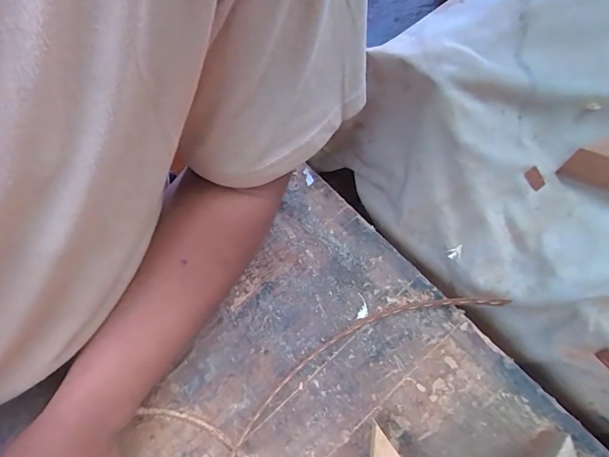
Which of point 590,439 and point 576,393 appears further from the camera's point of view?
point 576,393

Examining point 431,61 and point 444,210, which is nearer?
point 431,61

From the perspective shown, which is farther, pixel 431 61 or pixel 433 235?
pixel 433 235

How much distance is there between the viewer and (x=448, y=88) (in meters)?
0.313

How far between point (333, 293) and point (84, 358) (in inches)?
8.02

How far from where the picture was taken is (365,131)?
38.9cm

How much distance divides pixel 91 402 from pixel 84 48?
24.5 centimetres

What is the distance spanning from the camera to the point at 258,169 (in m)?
0.259

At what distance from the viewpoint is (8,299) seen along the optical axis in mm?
186

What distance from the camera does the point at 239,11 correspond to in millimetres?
158

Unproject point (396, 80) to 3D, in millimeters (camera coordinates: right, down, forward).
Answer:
(80, -130, 336)

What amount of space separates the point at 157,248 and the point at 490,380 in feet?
0.923

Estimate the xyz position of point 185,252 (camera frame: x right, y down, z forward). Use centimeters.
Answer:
(-8.8, 1.8, 28.4)

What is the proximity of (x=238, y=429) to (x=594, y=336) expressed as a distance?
30.5cm

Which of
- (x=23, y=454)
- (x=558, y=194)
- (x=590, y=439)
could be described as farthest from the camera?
(x=558, y=194)

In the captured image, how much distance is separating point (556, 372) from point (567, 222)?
0.146m

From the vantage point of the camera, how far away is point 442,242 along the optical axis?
36.8 centimetres

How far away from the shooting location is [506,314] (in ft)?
1.253

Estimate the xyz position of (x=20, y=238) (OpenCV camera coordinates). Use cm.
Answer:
(-11.9, 0.4, 16.1)

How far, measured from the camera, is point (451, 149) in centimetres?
33.1

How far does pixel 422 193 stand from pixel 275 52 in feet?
0.714

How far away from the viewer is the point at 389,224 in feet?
1.397

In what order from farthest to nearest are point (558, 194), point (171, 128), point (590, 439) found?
point (558, 194) → point (590, 439) → point (171, 128)
